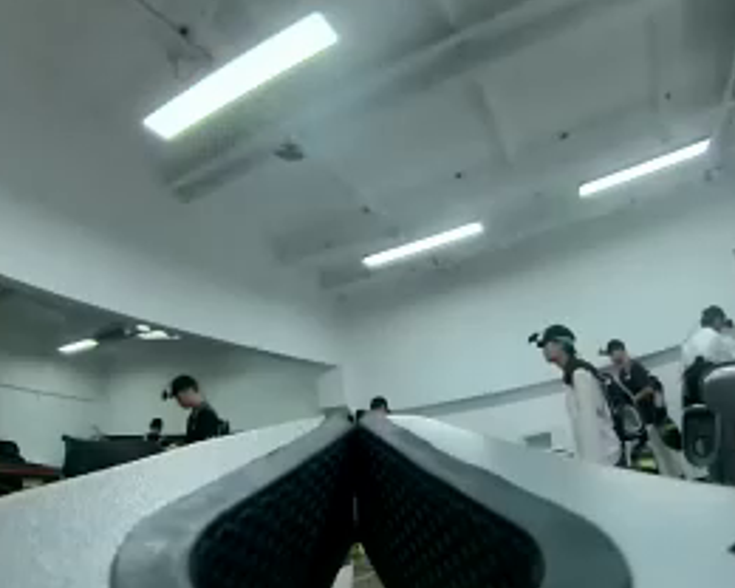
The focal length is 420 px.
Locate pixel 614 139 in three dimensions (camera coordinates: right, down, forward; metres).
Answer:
(2.328, -1.343, 3.513)

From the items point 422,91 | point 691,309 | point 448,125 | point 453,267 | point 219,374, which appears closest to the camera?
point 422,91

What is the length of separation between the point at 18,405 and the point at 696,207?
942.5 centimetres

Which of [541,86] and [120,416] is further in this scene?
[120,416]

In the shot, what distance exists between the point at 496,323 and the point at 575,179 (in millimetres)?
1829

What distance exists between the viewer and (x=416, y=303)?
5386 millimetres

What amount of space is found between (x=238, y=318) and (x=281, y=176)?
4.831 feet

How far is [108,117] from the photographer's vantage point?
2915 millimetres

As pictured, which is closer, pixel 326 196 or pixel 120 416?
pixel 326 196

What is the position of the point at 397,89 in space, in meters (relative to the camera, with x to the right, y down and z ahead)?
(0.234, -1.485, 2.869)

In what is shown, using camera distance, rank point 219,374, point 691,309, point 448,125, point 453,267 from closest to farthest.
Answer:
point 448,125, point 691,309, point 453,267, point 219,374

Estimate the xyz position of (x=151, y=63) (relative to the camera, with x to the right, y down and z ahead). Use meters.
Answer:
(-1.544, -1.592, 2.507)

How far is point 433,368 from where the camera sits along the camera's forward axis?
5.155 meters

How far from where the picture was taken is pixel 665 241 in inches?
165.04

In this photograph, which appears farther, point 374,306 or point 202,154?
point 374,306

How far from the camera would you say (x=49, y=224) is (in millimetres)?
2551

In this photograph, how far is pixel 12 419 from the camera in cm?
534.3

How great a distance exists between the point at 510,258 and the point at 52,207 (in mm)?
4610

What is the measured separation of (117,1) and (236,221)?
2.658m

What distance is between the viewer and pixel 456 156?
3.829 meters

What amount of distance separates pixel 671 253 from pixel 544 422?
2280mm

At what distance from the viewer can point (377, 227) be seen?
4.621 m

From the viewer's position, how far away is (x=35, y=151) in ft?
8.115
